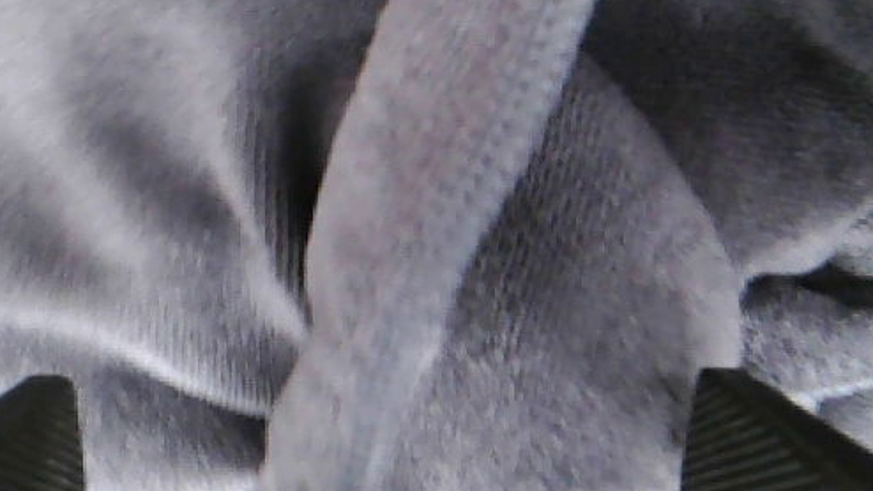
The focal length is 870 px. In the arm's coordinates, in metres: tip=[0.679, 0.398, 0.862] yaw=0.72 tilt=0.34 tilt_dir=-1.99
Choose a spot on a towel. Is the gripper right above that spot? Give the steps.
Towel: pixel (562, 354)
Where the gripper would land: (381, 436)
Gap right in the image ≈ 0.022 m
Gap up in the image ≈ 0.001 m
Image right, in the arm's axes = (cos(yaw), sin(yaw)) = (cos(0.72), sin(0.72)) = (0.752, 0.659)
Image up, in the arm's axes = (-sin(yaw), cos(yaw)) = (-0.659, 0.752)
Move = gap right × image right + gap up × image up = 0.022 × (0.752, 0.659) + 0.001 × (-0.659, 0.752) = (0.016, 0.015) m
New position = tip + move = (0.679, 0.398) + (0.016, 0.015) = (0.695, 0.413) m
Distance to move = √(0.016² + 0.015²) = 0.022 m
Lined up (within 0.02 m)? 0.022 ≥ 0.02, so no
